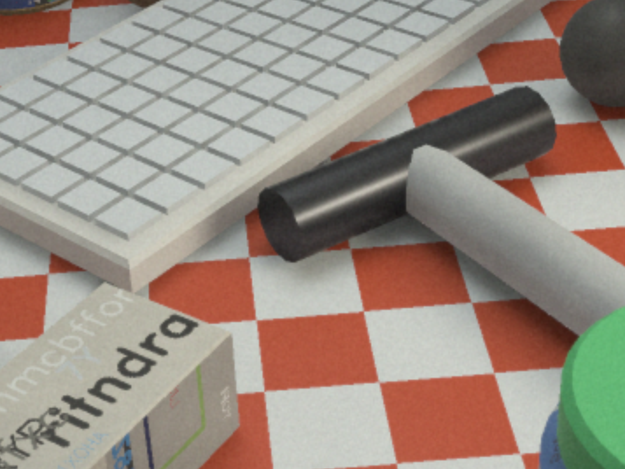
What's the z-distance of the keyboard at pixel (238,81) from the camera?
The keyboard at pixel (238,81) sits 21.7 inches from the camera.
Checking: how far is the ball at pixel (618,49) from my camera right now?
Seen from the camera, the ball at pixel (618,49) lies at a depth of 20.9 inches.
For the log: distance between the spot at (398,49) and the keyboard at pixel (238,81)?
The distance of the spot at (398,49) from the keyboard at pixel (238,81) is about 2.6 inches.
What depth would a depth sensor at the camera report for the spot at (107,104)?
Seen from the camera, the spot at (107,104) lies at a depth of 21.3 inches.
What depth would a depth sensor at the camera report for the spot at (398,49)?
From the lens, the spot at (398,49) is about 22.3 inches away.
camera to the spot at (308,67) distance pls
Relative to the camera, the spot at (308,67) sits at a depth of 22.0 inches.
